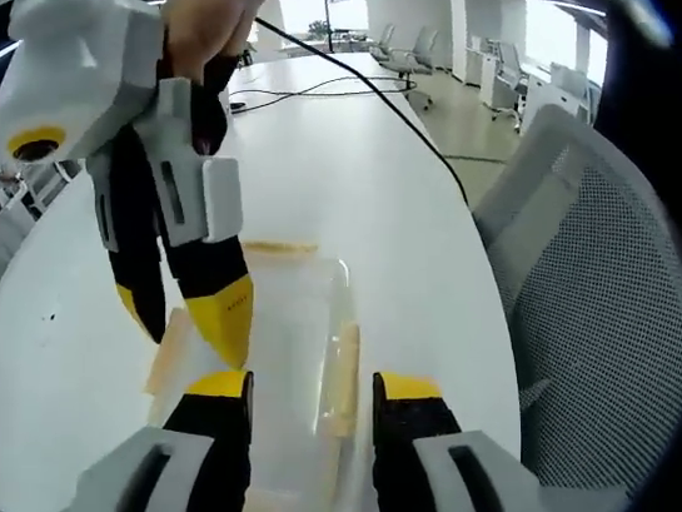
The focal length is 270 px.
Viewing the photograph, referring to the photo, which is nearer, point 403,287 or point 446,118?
point 403,287

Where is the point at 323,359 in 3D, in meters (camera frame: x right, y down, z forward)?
(-0.013, 0.082, 0.198)

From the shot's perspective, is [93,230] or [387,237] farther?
[93,230]

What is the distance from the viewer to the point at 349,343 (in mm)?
206

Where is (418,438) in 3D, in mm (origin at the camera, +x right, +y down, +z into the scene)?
(22, 49, 57)

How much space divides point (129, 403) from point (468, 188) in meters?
1.97

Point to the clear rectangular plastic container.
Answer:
(289, 353)

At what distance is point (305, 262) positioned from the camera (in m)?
0.26

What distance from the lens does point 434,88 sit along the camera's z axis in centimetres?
328.7

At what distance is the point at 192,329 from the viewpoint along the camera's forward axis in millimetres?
214

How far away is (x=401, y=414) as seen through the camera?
2.86 inches

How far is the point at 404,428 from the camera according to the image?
64 mm

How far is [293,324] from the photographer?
21.9cm

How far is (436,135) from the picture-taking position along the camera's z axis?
217.7 cm

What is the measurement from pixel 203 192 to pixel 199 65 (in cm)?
6.1

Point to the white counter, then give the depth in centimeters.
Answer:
(344, 167), 37.5 centimeters

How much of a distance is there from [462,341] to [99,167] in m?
0.28

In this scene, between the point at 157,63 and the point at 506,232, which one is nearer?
the point at 157,63

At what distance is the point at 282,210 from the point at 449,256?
202 millimetres
